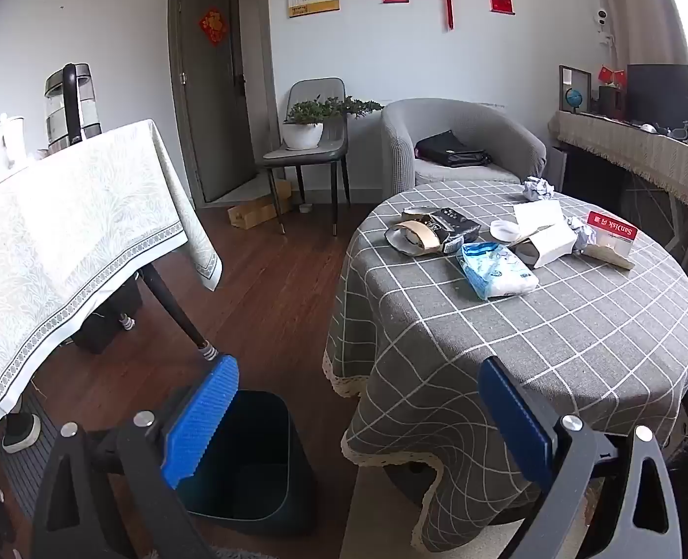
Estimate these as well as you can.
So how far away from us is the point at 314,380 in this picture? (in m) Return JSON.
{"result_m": 0.813}
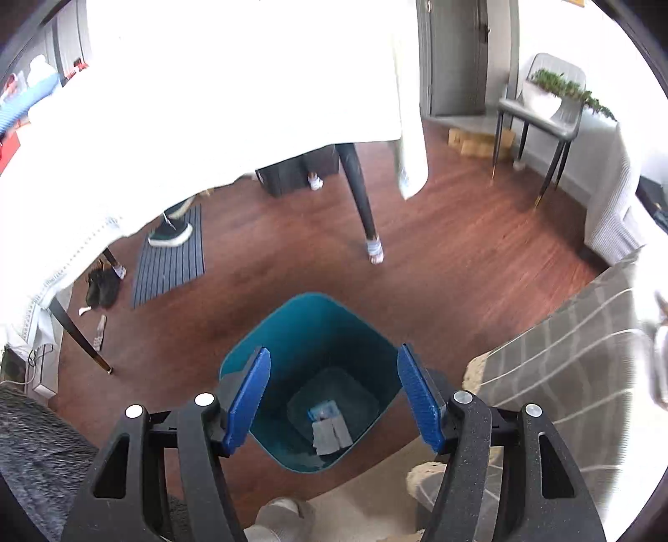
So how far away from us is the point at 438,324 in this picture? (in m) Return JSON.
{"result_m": 0.651}
